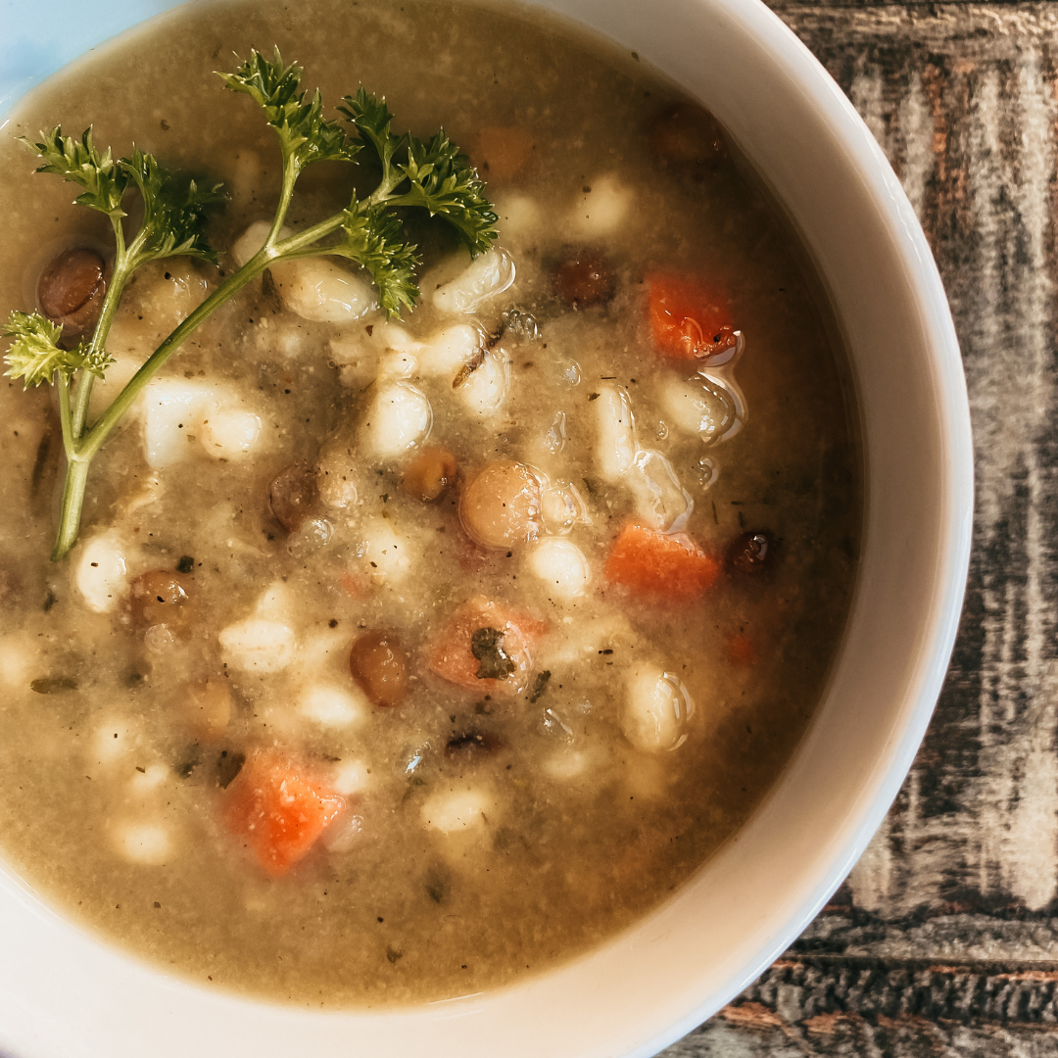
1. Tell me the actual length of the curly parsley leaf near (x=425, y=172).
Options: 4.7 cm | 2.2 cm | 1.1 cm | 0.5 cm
2.2 cm
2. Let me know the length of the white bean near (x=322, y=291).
1.2 cm.
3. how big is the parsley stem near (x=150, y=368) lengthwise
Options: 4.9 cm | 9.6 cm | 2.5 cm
4.9 cm
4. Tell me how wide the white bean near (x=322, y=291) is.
0.7 cm.
